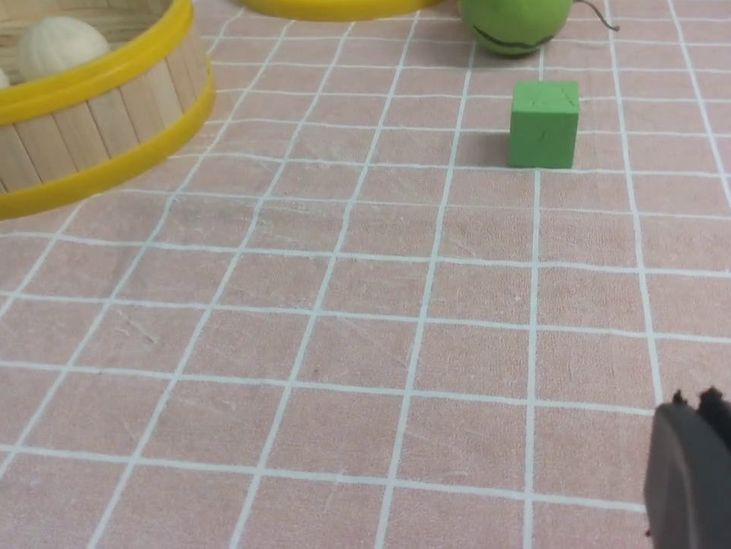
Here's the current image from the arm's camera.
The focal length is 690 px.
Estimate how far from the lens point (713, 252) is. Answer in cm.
31.0 centimetres
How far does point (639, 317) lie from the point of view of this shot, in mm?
286 millimetres
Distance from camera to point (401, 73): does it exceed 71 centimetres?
No
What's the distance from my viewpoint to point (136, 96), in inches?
15.3 inches
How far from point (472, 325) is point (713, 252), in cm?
12.1 centimetres
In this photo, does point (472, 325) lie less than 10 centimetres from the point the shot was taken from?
No
